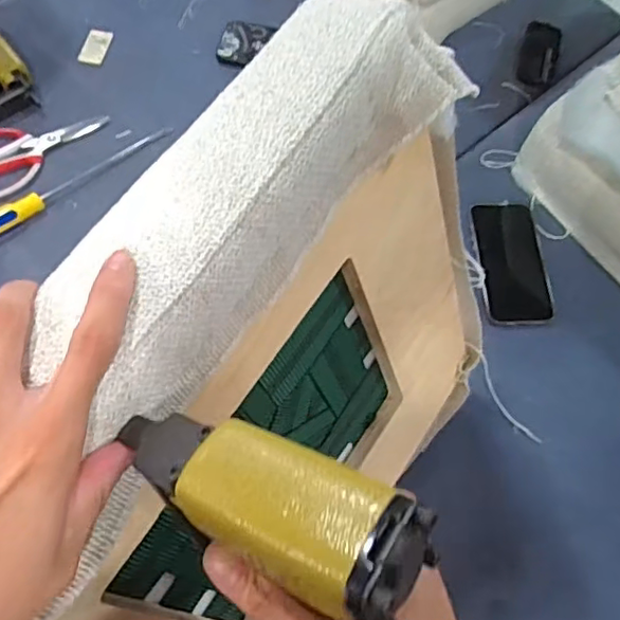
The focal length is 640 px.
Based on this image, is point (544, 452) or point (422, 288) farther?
point (544, 452)

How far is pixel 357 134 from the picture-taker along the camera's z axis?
348mm

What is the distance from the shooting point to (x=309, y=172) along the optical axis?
325 mm

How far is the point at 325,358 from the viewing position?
18.07 inches

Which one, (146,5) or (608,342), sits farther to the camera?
(146,5)

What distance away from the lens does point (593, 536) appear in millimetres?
646

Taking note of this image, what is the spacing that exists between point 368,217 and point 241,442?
0.640 ft

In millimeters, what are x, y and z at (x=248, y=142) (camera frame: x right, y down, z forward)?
(-30, -82, 316)

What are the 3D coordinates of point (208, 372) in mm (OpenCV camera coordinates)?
(-51, 32, 324)

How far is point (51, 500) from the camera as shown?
238mm

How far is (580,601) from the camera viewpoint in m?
0.621

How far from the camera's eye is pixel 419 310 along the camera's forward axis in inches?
20.44

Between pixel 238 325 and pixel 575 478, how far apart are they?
486 millimetres

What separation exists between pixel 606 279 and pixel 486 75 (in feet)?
1.197

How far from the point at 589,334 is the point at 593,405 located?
0.085 metres

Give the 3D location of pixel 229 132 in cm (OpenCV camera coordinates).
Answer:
(-4.0, -8.8, 32.1)

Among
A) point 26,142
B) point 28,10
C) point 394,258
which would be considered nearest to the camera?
point 394,258

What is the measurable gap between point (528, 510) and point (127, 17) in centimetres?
86.1

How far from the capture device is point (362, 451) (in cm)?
55.5

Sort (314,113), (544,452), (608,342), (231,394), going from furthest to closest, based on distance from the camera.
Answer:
(608,342)
(544,452)
(231,394)
(314,113)

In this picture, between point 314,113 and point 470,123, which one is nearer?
point 314,113

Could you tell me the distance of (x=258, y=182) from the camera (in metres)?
0.306

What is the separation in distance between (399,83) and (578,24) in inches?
30.05
